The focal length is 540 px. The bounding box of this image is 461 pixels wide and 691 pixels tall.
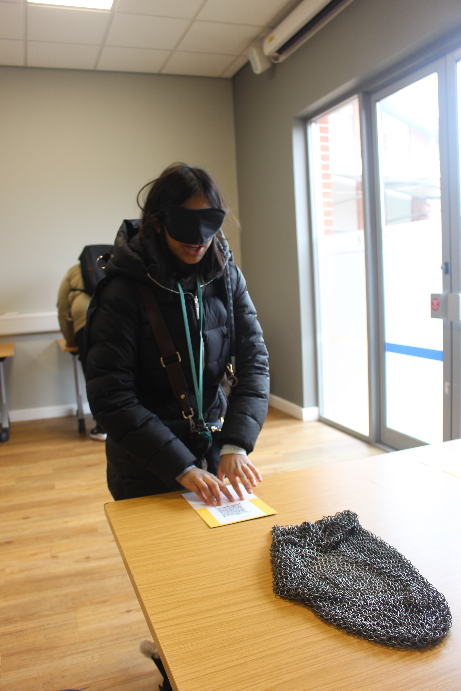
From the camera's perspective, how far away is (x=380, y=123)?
3.46 meters

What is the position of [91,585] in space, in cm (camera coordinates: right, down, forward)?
(-57, 98, 221)

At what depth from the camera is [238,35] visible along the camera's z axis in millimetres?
4211

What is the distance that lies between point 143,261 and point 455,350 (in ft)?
7.01

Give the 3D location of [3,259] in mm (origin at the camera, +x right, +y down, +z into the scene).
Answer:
(-1996, -756, 4746)

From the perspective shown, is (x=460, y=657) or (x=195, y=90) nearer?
(x=460, y=657)

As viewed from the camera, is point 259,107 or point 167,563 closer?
point 167,563

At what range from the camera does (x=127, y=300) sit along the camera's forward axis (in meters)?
1.36

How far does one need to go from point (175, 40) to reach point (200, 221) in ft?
11.9

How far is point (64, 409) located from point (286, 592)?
452cm

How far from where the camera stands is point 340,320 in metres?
4.09

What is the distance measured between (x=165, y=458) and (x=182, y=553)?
311 millimetres

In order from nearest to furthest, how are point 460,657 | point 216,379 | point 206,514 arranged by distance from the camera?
point 460,657 → point 206,514 → point 216,379

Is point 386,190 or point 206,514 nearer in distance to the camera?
point 206,514

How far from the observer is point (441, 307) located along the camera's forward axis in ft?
9.75

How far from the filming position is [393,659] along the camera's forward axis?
719 millimetres

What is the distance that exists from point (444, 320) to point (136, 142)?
3395 mm

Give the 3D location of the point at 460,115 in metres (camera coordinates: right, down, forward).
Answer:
(1.19, -1.19, 2.79)

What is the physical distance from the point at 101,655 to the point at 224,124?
4.78 meters

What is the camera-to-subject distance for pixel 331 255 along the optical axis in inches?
163

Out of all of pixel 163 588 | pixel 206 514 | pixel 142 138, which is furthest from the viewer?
pixel 142 138

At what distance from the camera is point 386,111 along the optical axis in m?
3.41

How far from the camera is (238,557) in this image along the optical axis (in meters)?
0.99
